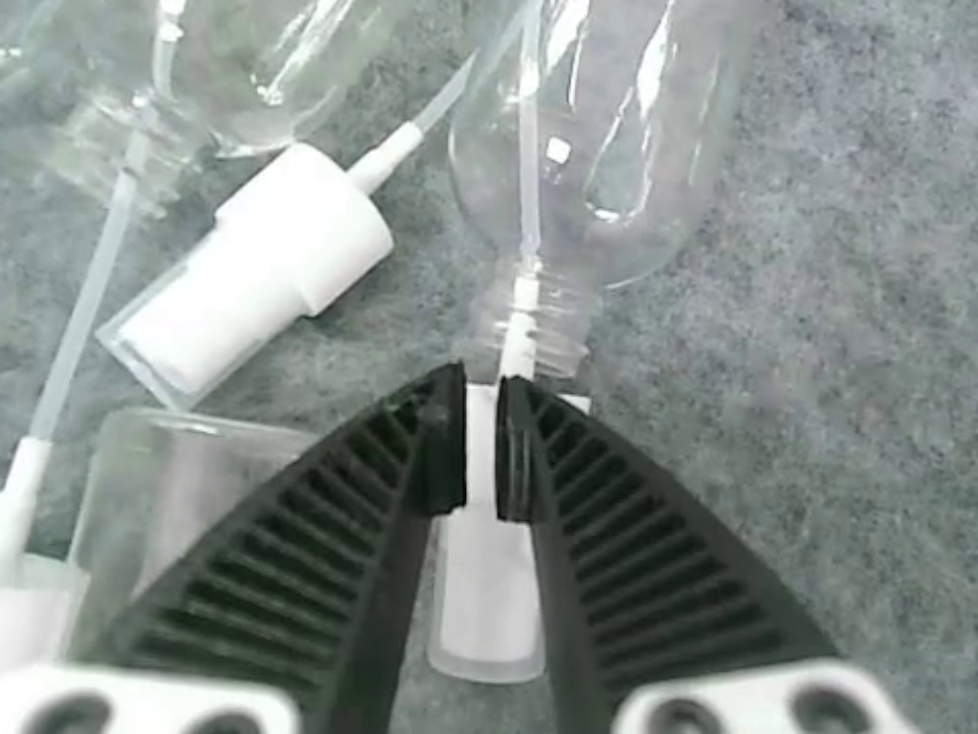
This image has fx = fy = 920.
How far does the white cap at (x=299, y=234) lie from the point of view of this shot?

roughly 14 centimetres

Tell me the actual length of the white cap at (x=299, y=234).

roughly 4 centimetres

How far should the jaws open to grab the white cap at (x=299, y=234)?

roughly 2 centimetres

